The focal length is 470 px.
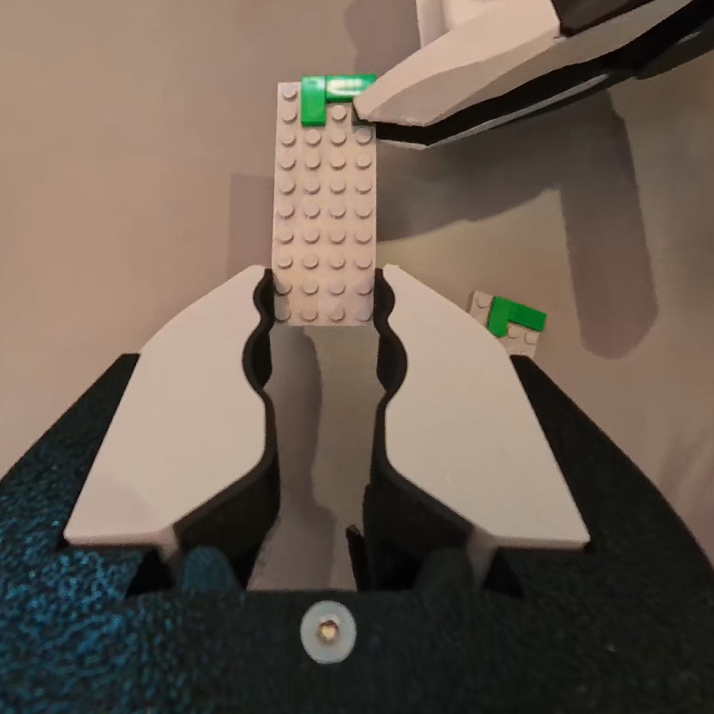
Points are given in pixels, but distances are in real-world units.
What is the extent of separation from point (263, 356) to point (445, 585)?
0.060m

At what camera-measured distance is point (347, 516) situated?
7.39 inches

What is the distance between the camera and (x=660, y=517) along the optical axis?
0.235 ft

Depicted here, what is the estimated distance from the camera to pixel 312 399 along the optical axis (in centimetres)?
18.7

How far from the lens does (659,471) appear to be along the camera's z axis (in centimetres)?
22.1

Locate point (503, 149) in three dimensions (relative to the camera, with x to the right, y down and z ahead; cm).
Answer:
(6.6, -9.7, 21.4)

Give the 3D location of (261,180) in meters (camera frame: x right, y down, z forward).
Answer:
(-0.041, -0.075, 0.187)

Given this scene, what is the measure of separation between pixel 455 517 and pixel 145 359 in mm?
62

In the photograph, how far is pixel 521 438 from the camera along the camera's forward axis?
0.266 ft

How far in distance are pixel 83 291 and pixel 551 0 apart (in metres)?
0.174

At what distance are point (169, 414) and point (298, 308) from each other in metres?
0.068

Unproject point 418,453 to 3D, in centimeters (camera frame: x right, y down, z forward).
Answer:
(0.9, 1.4, 7.7)

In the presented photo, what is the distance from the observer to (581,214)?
22.2 cm

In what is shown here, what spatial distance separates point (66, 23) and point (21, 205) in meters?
0.080

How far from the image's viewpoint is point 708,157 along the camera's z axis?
0.792ft

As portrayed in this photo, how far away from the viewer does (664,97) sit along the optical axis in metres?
0.238

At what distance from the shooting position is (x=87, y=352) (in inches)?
6.59
